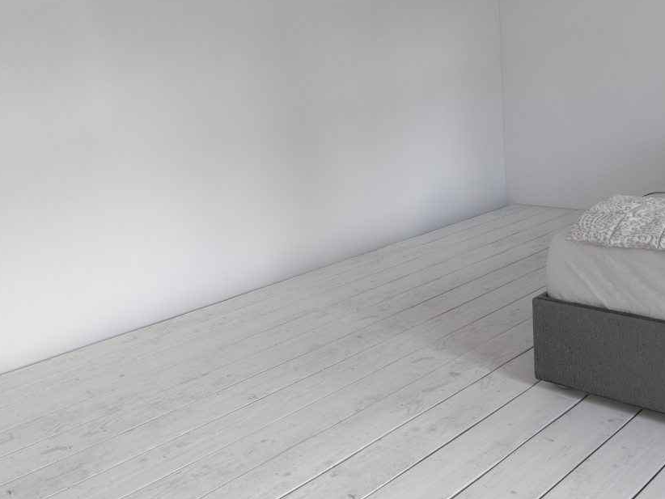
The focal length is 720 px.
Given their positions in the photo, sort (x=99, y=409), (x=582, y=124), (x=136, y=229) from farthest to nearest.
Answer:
(x=582, y=124) > (x=136, y=229) > (x=99, y=409)

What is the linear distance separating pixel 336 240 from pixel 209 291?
0.87m

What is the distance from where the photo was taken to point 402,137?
4.45 meters

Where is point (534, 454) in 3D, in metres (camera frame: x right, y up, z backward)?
(0.56, -0.57, -1.98)

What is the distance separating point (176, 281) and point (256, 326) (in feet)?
1.77

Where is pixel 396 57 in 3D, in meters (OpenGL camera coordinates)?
(0.39, 1.17, -4.33)

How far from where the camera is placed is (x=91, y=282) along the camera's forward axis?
3.20 meters

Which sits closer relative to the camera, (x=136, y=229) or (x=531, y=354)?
(x=531, y=354)

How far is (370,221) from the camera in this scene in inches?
171

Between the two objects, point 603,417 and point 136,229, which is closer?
point 603,417

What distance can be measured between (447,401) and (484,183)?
3007 millimetres

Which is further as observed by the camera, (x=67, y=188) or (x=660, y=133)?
(x=660, y=133)

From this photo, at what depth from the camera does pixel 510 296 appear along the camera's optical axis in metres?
3.27

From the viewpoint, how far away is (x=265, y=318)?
330cm

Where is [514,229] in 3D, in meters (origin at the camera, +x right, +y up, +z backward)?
(1.16, 0.13, -4.50)

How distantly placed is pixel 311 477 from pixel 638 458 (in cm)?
88

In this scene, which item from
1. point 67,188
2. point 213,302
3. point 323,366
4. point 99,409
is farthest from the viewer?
point 213,302

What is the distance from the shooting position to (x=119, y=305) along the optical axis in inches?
130

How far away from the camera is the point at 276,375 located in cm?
267

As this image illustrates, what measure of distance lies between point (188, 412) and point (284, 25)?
216 cm

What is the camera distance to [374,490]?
1897 millimetres

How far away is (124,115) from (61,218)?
21.0 inches

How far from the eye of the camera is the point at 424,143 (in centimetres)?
460
